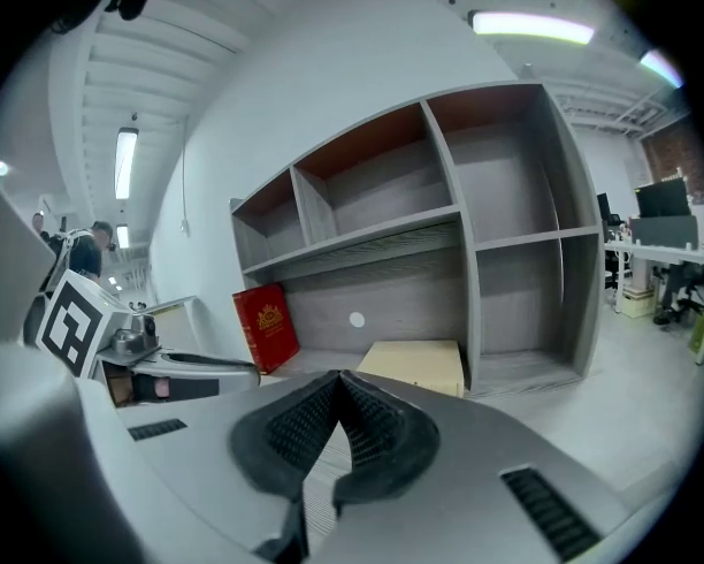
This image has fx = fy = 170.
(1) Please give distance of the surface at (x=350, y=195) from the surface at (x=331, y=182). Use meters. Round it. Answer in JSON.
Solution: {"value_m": 0.07}
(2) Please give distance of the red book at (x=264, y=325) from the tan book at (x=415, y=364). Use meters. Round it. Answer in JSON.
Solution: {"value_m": 0.44}
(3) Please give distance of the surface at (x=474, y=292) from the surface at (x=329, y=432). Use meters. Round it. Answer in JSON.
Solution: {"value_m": 0.27}
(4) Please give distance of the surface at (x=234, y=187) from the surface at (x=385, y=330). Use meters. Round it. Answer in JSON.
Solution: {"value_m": 0.88}
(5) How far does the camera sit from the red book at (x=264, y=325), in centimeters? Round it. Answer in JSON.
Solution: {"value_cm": 50}
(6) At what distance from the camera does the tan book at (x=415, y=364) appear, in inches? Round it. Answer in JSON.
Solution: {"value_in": 13}
